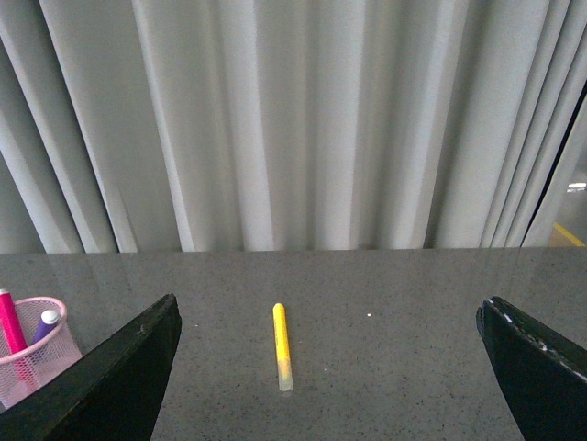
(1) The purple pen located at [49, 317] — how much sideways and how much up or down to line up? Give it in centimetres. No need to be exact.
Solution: Left: 25 centimetres; down: 19 centimetres.
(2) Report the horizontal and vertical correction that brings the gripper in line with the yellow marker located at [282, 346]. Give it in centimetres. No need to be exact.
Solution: Left: 2 centimetres; down: 29 centimetres.
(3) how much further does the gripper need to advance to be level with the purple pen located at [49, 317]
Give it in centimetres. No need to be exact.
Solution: 18 centimetres.
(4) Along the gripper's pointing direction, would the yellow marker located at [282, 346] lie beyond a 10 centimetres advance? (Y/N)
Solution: Y.
